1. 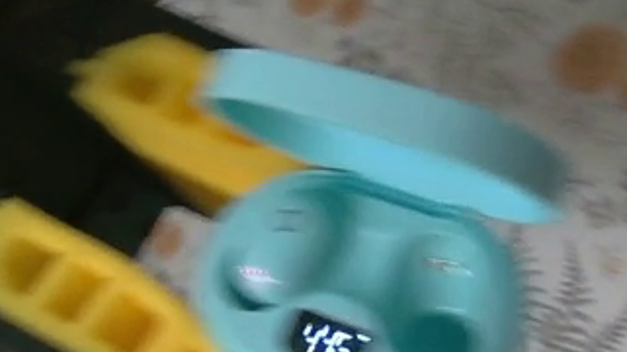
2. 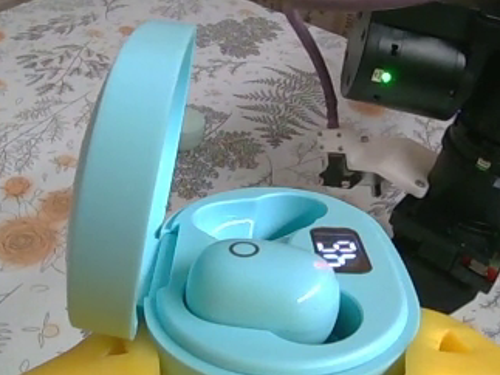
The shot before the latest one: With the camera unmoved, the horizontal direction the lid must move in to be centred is left.
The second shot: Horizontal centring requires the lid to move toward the right.
